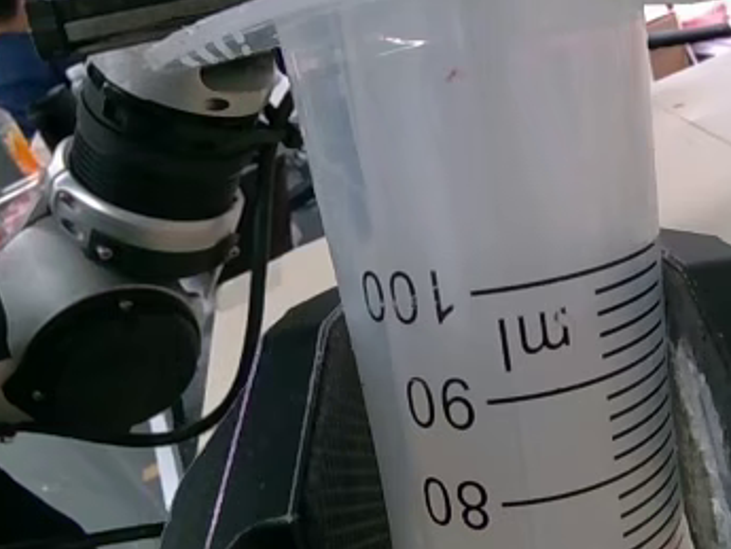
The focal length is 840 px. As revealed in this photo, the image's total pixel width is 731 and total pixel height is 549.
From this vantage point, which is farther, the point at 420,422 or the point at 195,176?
the point at 195,176

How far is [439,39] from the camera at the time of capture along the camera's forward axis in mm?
67

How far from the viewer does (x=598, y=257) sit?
71 millimetres

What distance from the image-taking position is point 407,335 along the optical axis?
0.246 feet

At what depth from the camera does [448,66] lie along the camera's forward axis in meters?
0.067

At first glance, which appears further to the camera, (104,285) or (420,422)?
(104,285)

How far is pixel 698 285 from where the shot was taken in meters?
0.072

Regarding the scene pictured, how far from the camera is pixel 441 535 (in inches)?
3.12

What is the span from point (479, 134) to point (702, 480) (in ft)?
0.121

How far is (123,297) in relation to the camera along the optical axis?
0.960 ft

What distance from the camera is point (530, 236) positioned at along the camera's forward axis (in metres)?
0.070

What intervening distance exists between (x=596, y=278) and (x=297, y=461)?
0.095 feet

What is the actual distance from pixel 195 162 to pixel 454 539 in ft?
0.690

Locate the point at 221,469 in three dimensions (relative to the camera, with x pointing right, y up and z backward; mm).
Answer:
(-11, -15, -67)

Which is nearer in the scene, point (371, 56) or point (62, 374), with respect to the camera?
point (371, 56)

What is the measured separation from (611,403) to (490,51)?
0.107 feet

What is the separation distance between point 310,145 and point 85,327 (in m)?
0.235

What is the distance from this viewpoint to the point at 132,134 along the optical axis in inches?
10.27

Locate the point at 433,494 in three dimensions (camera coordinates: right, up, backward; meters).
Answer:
(0.006, -0.021, -0.078)

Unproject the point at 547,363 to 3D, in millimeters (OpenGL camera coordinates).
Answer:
(16, -8, -72)
